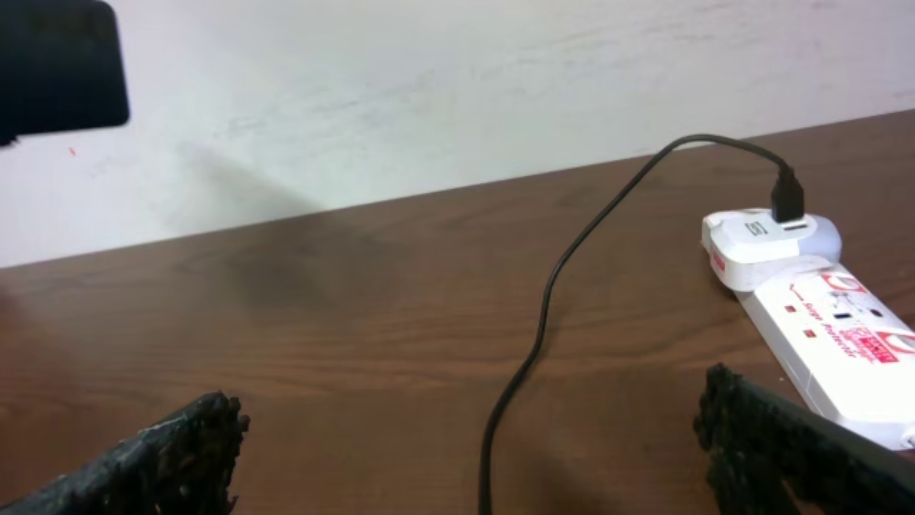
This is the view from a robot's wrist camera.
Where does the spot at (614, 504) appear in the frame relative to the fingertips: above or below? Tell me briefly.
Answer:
In the frame, the spot at (614, 504) is below the fingertips.
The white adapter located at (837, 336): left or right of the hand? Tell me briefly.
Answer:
Hmm, right.
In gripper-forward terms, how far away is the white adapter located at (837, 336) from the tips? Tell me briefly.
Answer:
I'd say 0.138 m.
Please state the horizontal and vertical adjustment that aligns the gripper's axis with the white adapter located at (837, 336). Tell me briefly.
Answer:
The gripper should go 0.208 m right and 0.073 m down.
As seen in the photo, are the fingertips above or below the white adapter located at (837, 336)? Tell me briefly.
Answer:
In the photo, the fingertips are below the white adapter located at (837, 336).
